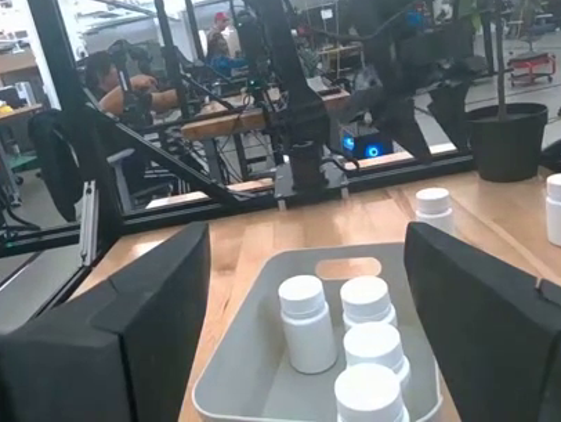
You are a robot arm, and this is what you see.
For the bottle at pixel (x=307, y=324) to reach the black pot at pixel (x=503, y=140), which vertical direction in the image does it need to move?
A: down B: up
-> B
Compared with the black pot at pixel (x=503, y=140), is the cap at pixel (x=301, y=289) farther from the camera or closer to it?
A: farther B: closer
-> B
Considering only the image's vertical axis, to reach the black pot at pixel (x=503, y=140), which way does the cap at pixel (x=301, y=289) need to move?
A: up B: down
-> A
